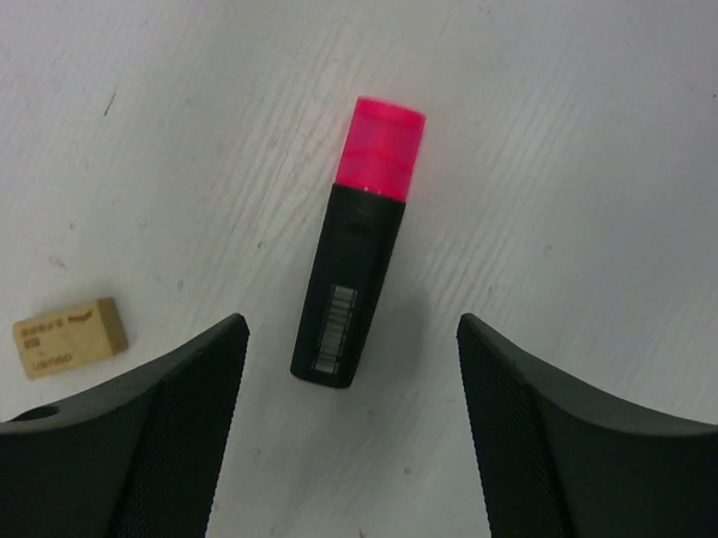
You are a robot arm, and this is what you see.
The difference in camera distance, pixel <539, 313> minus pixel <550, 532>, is 10.5 centimetres.
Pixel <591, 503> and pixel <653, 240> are 15.2 centimetres apart.
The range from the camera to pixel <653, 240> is 18.1 centimetres.
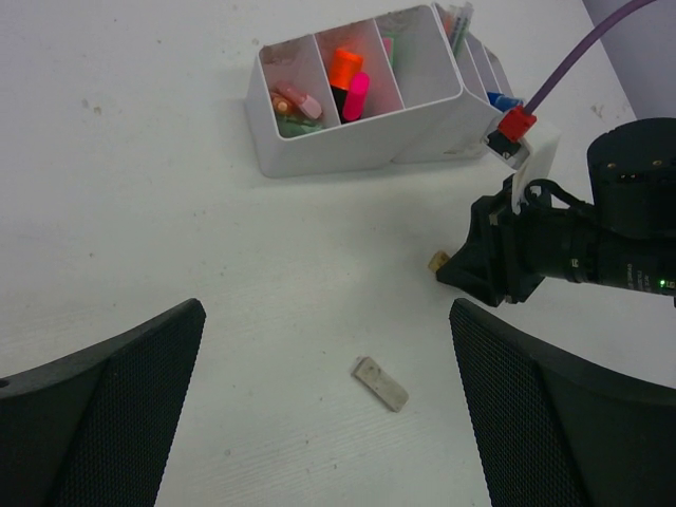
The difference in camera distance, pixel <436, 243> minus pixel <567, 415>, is 38.3 centimetres.
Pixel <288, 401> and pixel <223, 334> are 8.0 centimetres apart.
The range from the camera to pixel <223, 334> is 34.5 centimetres.
